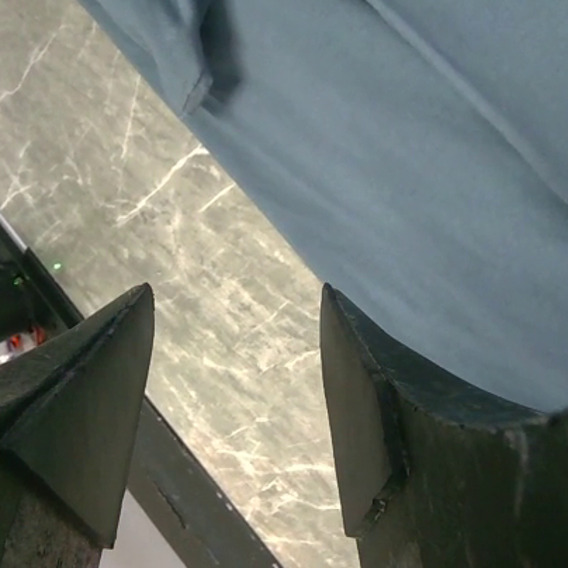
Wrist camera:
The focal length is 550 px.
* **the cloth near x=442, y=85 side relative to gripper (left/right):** Right.
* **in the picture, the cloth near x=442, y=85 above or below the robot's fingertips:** Above.
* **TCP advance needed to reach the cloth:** 4.0 in.
